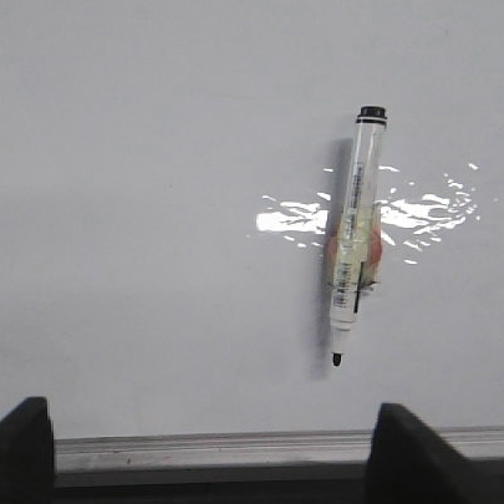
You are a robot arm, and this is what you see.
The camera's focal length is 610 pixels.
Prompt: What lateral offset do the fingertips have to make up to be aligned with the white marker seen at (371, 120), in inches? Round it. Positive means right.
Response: 3

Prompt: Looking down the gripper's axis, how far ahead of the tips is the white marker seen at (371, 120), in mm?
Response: 218

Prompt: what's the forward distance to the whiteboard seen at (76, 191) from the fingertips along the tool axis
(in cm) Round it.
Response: 24

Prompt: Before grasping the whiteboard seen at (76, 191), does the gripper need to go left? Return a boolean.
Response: True

